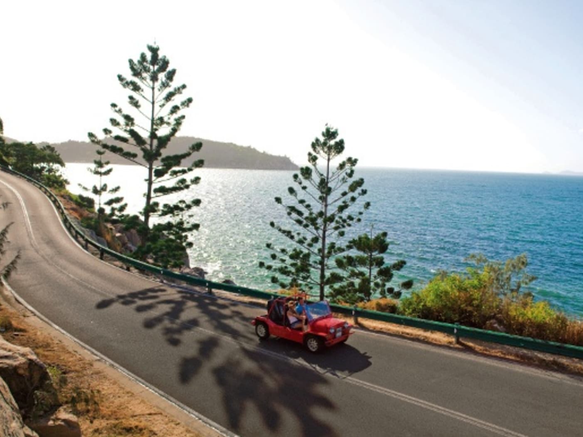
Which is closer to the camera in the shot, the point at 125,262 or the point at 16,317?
the point at 16,317

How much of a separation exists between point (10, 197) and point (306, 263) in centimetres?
3180

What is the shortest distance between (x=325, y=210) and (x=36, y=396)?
25080 mm

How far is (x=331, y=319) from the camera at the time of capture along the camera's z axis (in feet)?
45.6

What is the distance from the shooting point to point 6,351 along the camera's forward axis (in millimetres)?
7919

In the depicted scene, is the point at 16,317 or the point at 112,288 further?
the point at 112,288

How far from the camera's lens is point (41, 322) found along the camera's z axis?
1573 cm

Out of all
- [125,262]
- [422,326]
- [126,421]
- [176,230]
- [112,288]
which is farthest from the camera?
[176,230]

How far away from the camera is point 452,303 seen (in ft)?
54.1

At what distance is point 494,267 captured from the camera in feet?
85.6

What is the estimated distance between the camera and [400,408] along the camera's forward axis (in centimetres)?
990

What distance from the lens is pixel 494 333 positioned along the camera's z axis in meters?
13.2

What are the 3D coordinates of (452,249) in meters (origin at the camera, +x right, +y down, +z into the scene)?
(23.01, 4.48, 59.01)

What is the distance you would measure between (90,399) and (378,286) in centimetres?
2460

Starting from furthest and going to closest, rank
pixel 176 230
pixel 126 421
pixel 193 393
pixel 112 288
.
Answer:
pixel 176 230 → pixel 112 288 → pixel 193 393 → pixel 126 421

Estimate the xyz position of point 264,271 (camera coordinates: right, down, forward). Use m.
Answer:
(-3.07, 6.16, 48.38)

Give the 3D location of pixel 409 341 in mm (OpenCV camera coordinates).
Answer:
(4091, 4261, 14283)

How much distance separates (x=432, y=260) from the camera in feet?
174

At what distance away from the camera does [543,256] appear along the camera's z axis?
2234 inches

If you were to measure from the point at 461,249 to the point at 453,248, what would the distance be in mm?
1237

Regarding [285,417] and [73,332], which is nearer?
[285,417]

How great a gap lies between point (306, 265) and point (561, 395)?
24329 millimetres

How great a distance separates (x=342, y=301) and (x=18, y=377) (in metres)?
25.7
